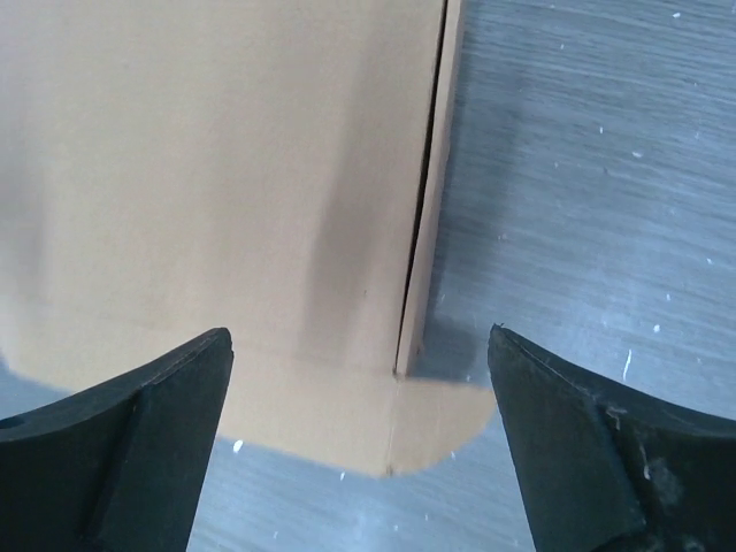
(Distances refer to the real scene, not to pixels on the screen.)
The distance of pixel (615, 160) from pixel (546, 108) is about 4 cm.
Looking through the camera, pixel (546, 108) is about 23 cm away.
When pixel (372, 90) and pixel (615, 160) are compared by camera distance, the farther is pixel (615, 160).
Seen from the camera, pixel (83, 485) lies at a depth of 7 cm.
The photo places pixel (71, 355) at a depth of 26 cm.
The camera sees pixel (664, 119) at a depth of 22 cm.
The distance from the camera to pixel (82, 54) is 23 cm.
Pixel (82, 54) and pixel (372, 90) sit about 15 cm from each other.
